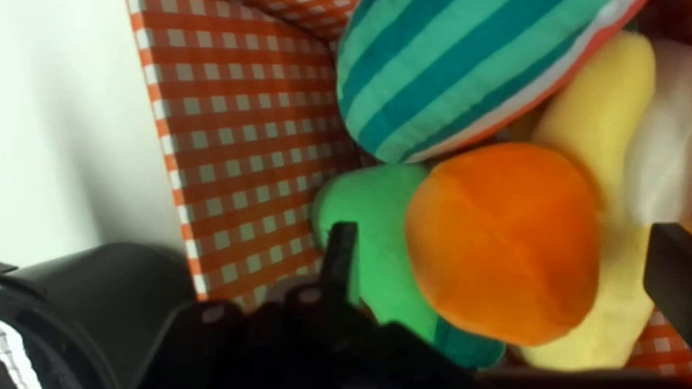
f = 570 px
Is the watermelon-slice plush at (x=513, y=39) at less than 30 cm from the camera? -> Yes.
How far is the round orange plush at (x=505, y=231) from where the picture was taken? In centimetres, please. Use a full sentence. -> The image puts the round orange plush at (x=505, y=231) at a depth of 14 cm.
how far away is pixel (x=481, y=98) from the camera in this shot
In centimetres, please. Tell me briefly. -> The distance from the camera to pixel (x=481, y=98) is 13 cm.
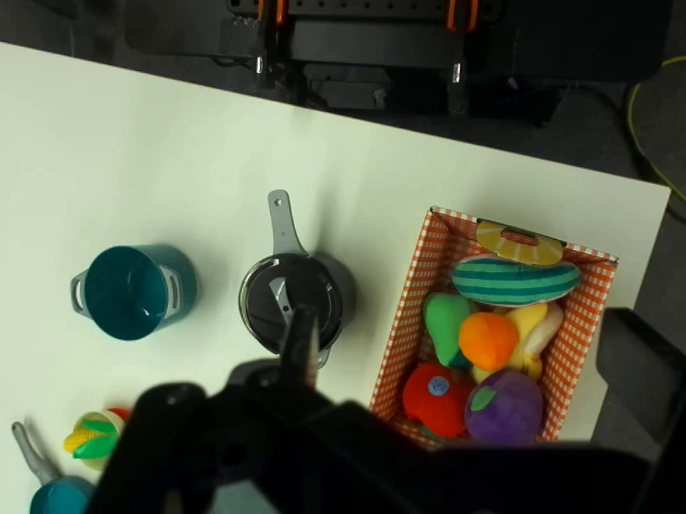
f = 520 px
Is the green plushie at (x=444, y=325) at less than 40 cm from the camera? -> No.
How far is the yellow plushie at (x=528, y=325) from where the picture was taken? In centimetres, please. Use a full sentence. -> The image puts the yellow plushie at (x=528, y=325) at a depth of 52 cm.
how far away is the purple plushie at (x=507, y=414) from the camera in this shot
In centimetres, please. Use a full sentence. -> The distance from the camera to the purple plushie at (x=507, y=414) is 49 cm.
